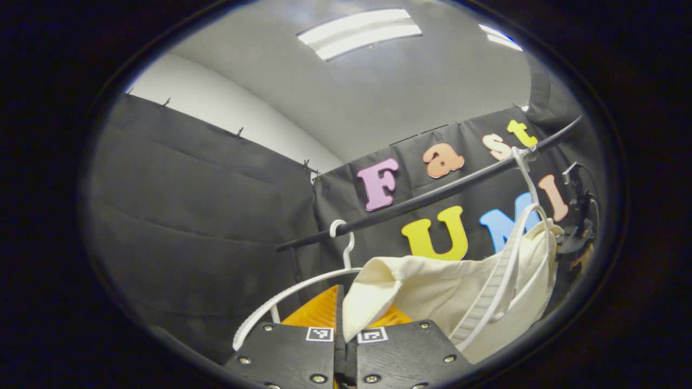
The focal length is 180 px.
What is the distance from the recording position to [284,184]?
115.2cm

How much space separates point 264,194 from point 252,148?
1.384 feet

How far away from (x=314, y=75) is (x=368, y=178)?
1534mm

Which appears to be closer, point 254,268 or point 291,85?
point 254,268

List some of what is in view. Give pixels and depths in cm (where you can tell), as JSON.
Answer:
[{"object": "cream garment", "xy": [432, 292]}, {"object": "black rail", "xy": [432, 197], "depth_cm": 21.5}, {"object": "white hanger", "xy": [503, 269]}]

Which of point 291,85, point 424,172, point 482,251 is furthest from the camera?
point 291,85

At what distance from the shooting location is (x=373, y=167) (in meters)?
1.175

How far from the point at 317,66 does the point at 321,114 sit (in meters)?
0.784

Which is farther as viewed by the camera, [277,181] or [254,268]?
[277,181]

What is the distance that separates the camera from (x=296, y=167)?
1388 millimetres

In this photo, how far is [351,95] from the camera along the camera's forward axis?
1831mm

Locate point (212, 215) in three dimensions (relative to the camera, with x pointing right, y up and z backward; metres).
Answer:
(-0.591, -0.100, -0.598)

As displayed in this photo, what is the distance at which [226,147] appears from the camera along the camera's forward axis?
2.763 ft

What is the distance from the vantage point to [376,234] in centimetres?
93.0

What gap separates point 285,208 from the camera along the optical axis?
1.037 meters

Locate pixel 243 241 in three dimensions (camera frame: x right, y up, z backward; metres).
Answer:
(-0.470, -0.243, -0.674)

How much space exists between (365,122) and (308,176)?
140.5 centimetres

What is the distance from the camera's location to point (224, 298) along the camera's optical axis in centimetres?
44.2
